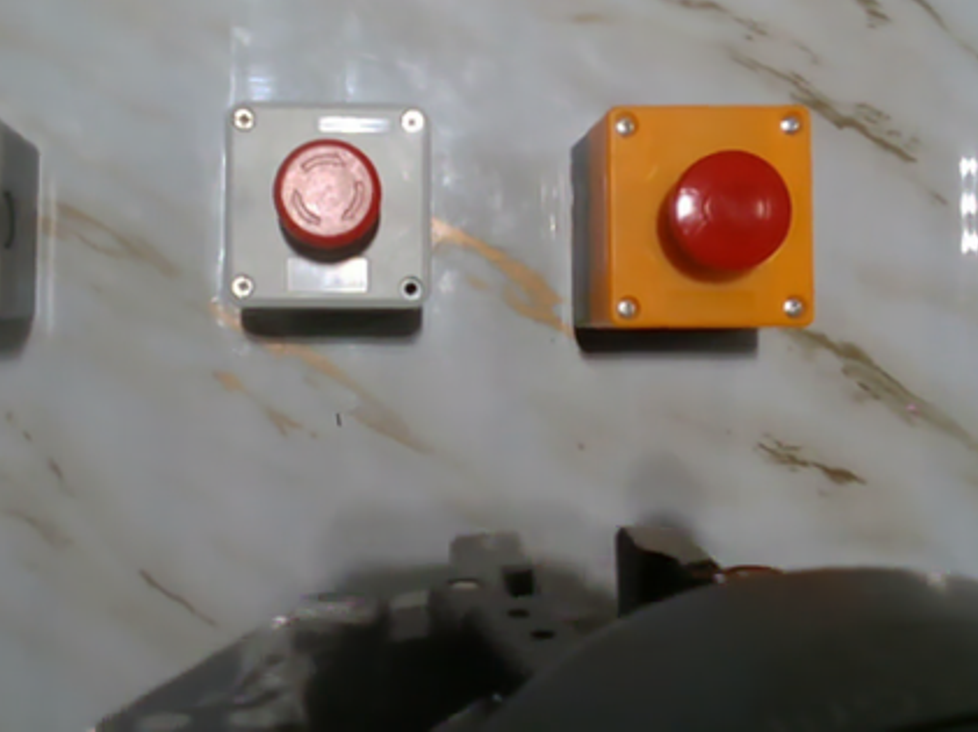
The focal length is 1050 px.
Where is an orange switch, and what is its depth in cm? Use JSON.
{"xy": [691, 173], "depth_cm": 35.1}
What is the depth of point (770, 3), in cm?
44.0
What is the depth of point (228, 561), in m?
0.42
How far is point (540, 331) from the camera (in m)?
0.43
